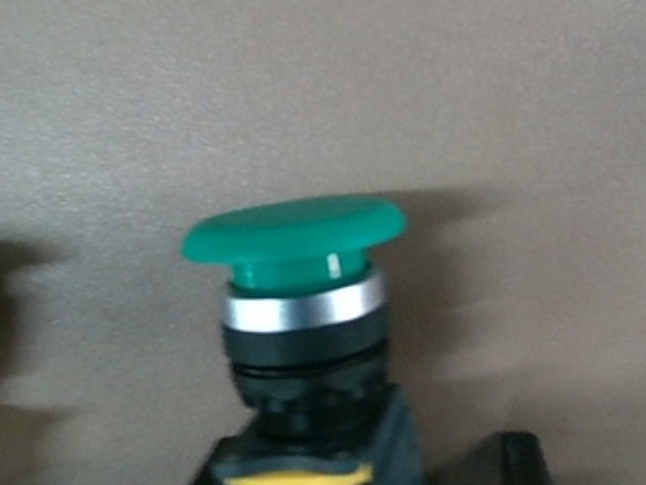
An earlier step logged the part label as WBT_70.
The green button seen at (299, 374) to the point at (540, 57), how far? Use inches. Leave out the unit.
2.8
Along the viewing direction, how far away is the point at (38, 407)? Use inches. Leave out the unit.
7.0
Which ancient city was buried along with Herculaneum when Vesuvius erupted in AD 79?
Pompeii was buried in that eruption.
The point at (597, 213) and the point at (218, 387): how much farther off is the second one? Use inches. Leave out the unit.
1.0
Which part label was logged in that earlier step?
The part label logged earlier was WBT_70.
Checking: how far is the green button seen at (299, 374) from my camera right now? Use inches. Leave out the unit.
5.1
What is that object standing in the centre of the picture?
It is a green mushroom-head push button with a silver ring and a black body.
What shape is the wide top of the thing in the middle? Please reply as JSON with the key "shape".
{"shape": "round, flattened disc"}
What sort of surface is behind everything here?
It is a plain, slightly shiny beige-brown surface with some soft shadows on it.
